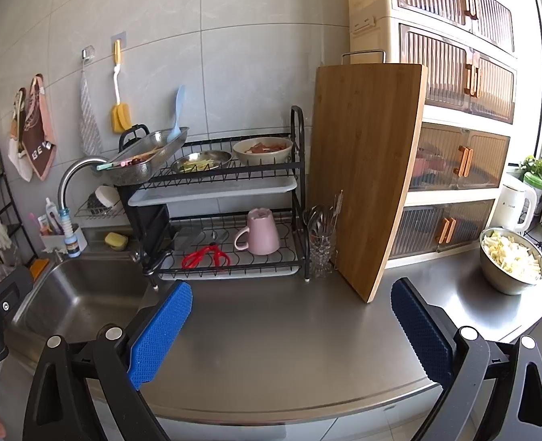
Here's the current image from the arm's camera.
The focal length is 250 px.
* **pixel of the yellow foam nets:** can't see any yellow foam nets
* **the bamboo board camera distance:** 45.8 cm
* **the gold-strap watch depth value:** not in the image
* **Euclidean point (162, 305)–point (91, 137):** 73.1 cm
